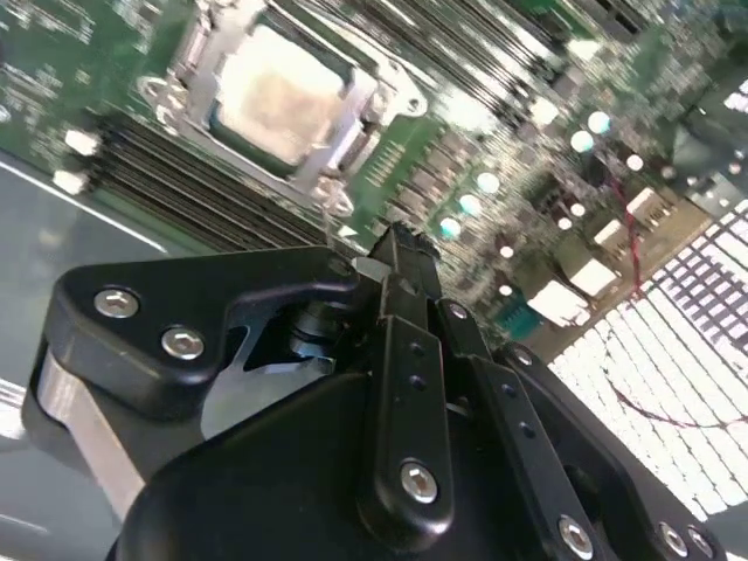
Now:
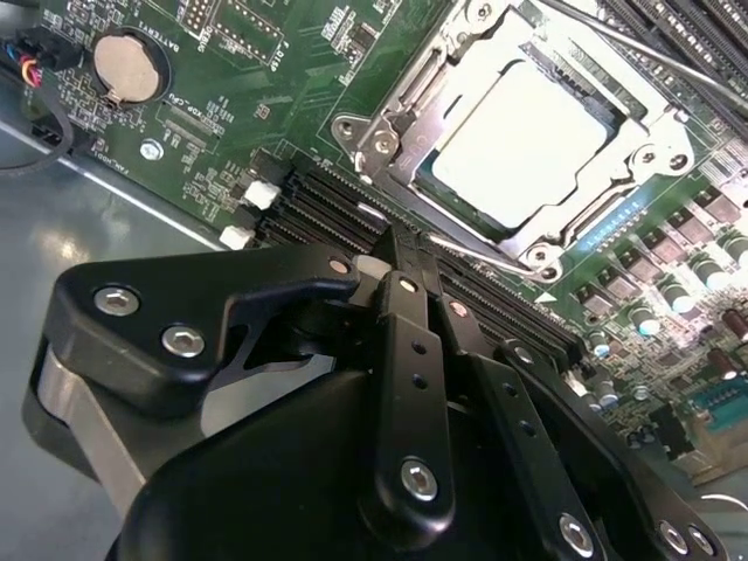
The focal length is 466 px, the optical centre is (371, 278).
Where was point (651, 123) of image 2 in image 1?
[381, 73]
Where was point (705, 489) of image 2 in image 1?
hidden
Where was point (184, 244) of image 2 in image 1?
[31, 192]
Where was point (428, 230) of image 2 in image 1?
[236, 175]
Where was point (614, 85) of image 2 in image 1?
[341, 42]
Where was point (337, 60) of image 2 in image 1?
[132, 33]
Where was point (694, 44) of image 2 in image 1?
[394, 10]
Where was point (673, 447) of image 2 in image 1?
hidden
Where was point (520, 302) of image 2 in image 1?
[327, 236]
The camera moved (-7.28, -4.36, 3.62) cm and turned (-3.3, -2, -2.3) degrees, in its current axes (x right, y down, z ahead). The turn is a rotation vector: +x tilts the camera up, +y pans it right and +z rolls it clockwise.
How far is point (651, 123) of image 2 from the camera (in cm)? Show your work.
Match in image 1: (381, 73)
Lens distortion: small
Without the rotation = (381, 73) rotated by (3.3, 2, 2.3) degrees = (407, 41)
Parallax in x = 407 - 651 = -244 px
Pixels from centre = 407 - 371 = 36 px
Depth = (focal length * move right - pixels from centre * move ahead) / parallax = (466 * (-7.28) - 36 * 3.62) / (-244) = (-3392.48 - 130.32) / (-244) = -3522.8 / (-244) = 14.4 cm
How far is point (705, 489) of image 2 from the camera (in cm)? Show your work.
Match in image 1: hidden, so can't triangulate
Estimated depth ~ 19.9 cm
